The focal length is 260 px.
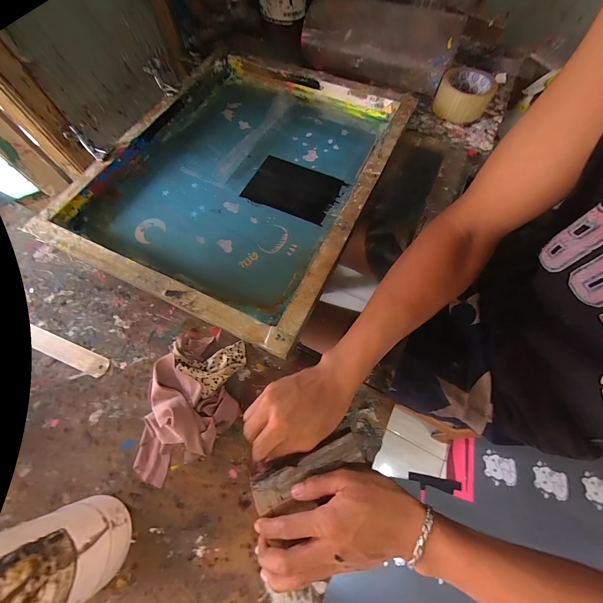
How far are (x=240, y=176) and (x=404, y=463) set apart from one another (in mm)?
964

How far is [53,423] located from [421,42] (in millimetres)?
913

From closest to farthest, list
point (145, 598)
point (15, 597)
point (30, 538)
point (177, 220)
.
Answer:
point (15, 597) < point (30, 538) < point (145, 598) < point (177, 220)

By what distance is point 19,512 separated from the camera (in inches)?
11.48

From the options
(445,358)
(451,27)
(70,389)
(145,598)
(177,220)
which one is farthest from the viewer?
(451,27)

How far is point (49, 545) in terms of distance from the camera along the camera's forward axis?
204 millimetres

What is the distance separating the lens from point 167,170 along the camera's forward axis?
484mm

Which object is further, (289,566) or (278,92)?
(278,92)

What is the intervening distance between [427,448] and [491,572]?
2.532 feet

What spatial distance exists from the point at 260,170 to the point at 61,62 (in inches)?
15.03

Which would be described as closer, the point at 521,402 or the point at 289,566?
the point at 289,566

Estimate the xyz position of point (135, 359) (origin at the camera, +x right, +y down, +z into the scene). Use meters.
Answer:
(-0.227, 0.079, 0.359)

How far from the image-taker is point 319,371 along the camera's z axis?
289 mm

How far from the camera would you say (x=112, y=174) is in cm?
45.5

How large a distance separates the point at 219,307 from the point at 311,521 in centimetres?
25.0

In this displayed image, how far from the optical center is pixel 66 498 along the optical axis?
29.5 cm

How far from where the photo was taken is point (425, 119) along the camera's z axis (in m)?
0.54

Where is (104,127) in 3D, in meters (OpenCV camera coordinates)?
(-0.413, -0.366, 0.551)

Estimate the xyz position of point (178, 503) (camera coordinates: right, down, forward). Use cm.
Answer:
(-13.8, 22.8, 29.5)

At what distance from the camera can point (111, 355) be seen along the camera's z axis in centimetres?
36.1

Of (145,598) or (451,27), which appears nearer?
(145,598)

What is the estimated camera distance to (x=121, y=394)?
13.39 inches

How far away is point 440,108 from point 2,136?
84.8cm
